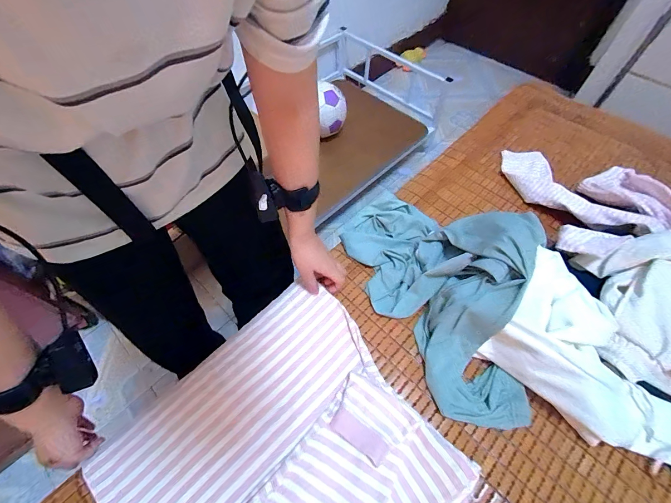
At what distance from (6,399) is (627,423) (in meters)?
0.771

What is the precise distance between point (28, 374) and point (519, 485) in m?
0.620

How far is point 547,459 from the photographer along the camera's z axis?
441 mm

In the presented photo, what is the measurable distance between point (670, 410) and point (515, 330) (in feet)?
0.897

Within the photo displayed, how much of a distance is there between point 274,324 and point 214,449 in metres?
0.196

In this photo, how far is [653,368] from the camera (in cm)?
44.3

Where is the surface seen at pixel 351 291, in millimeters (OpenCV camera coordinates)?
(29, 74, 573)

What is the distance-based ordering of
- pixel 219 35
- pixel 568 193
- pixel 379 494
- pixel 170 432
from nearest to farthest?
pixel 219 35
pixel 379 494
pixel 170 432
pixel 568 193

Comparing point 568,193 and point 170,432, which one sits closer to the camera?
point 170,432

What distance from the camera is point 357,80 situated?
5.153 feet

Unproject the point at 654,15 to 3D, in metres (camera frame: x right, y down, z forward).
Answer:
(1.067, -0.787, 1.036)

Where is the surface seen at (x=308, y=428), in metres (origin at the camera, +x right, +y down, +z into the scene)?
(-0.039, 0.255, 0.447)

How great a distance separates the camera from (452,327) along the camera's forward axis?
48.0 cm

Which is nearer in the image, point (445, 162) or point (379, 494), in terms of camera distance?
point (379, 494)

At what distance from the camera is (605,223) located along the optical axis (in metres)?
0.619

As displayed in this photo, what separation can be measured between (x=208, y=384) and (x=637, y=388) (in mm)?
647

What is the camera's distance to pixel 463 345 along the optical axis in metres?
0.485

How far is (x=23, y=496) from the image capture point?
2.759ft

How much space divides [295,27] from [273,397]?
1.557 feet

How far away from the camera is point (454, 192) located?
705 mm

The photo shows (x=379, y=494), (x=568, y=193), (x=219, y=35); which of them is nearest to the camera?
(x=219, y=35)

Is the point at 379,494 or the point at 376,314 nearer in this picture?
the point at 379,494

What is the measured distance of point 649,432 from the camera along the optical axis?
0.448 m
